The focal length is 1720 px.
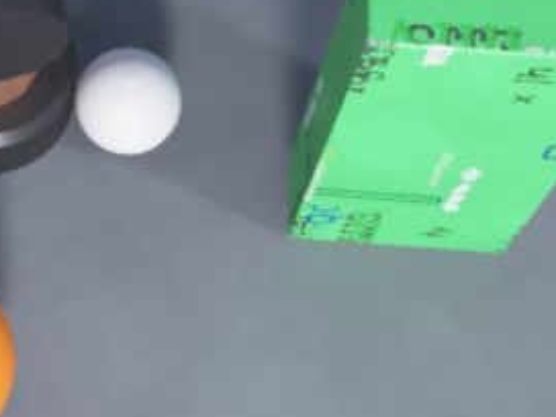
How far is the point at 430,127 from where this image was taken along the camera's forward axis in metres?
0.607

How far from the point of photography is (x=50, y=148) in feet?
2.300

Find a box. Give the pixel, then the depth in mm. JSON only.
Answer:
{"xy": [460, 90], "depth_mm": 580}

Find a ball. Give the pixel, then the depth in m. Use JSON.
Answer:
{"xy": [127, 101], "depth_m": 0.675}

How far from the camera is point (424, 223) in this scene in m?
0.689

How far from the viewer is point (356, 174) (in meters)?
0.646

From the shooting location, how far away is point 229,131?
2.365 feet

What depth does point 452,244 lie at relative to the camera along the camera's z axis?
27.91 inches

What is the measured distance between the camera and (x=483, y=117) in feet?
1.964
